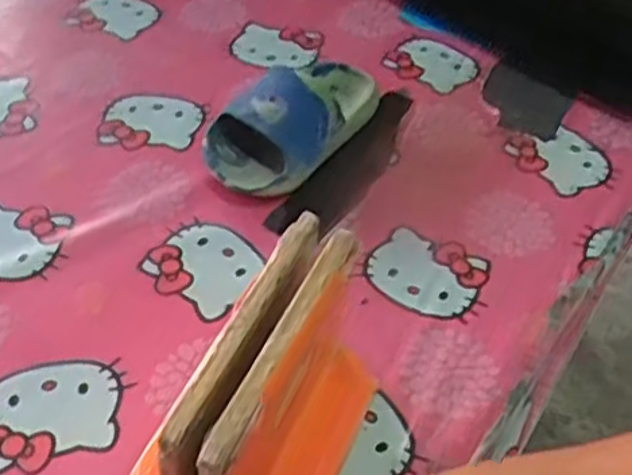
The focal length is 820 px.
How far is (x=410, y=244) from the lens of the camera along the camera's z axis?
0.59 metres

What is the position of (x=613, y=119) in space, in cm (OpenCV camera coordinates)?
(25.2, -10.0, 71.0)

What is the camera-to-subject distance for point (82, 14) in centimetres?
77.5

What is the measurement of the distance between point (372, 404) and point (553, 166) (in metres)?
0.29

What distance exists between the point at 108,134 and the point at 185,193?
0.10 m

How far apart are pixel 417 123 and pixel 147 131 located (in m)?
0.23

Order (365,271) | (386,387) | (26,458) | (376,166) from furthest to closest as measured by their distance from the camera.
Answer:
1. (376,166)
2. (365,271)
3. (386,387)
4. (26,458)

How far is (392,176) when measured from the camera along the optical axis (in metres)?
0.65

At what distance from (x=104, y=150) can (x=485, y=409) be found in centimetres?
35.3

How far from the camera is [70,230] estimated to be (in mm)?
571

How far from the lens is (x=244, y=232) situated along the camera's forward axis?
586 millimetres

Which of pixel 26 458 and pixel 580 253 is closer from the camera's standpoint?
pixel 26 458

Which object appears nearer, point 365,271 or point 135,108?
point 365,271

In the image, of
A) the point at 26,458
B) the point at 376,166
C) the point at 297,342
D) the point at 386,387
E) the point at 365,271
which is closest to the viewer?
the point at 297,342

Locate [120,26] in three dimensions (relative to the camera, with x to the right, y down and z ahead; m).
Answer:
(-0.184, -0.199, 0.759)

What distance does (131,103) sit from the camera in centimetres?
68.1

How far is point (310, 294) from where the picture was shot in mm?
404

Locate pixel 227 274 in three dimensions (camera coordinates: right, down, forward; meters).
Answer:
(-0.061, 0.025, 0.558)

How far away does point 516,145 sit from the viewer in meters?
0.68

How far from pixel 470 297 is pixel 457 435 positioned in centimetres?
11.3

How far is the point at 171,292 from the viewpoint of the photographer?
545mm

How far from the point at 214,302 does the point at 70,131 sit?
21.9 cm
